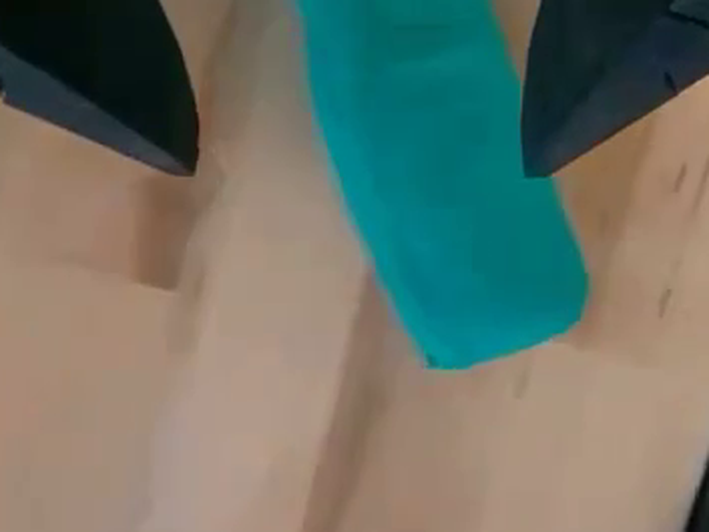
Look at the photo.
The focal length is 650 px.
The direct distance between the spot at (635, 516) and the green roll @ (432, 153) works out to 105 mm.
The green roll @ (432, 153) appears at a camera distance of 137 mm.
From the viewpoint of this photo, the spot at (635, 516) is 159 mm away.
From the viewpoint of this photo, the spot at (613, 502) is 159 mm away.
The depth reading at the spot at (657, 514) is 158 mm.
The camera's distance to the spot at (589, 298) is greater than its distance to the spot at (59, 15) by 80 mm.
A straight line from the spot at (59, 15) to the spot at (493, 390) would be 123 mm long.
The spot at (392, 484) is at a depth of 165 mm.
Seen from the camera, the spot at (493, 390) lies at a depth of 160 mm.
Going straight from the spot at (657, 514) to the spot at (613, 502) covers 12 mm.
